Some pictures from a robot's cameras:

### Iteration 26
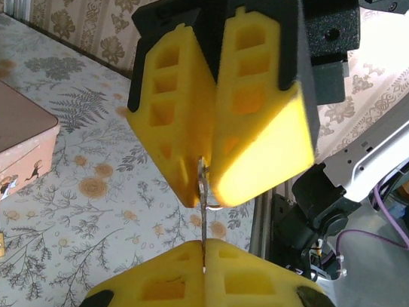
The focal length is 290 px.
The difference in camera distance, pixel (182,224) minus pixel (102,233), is 7 centimeters.
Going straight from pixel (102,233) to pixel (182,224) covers 12 centimeters.

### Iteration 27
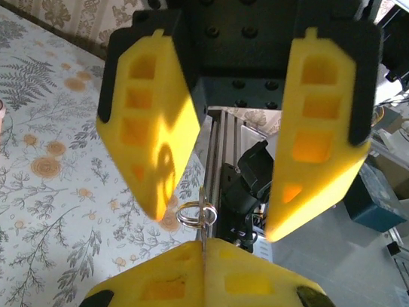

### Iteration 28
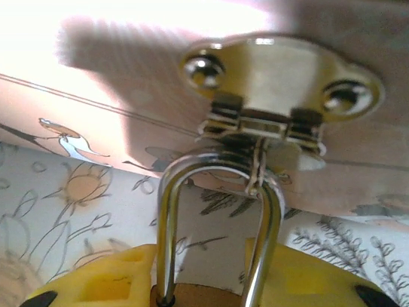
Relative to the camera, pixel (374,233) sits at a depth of 10 centimeters.
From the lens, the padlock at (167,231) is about 8 centimeters away.

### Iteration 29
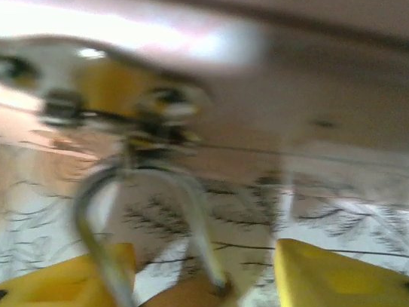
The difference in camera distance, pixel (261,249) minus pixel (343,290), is 3 centimeters.
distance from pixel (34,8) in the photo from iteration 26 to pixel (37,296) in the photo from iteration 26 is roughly 72 centimeters
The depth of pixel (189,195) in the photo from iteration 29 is 10 centimeters.
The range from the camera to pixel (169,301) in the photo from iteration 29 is 9 centimeters.
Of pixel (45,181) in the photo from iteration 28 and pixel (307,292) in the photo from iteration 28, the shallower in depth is pixel (307,292) in the photo from iteration 28.
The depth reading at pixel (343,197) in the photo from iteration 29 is 10 centimeters.
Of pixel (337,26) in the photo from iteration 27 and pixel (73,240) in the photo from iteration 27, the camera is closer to pixel (337,26) in the photo from iteration 27.
